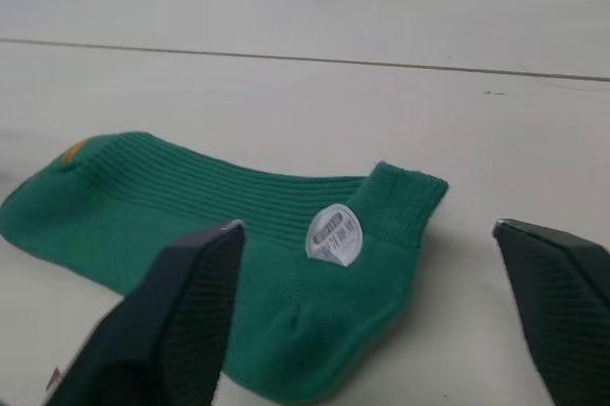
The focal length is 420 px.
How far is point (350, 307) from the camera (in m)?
0.123
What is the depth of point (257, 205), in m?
0.169
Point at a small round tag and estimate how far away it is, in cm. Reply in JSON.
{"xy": [331, 234], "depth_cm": 13.6}
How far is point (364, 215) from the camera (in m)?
0.140
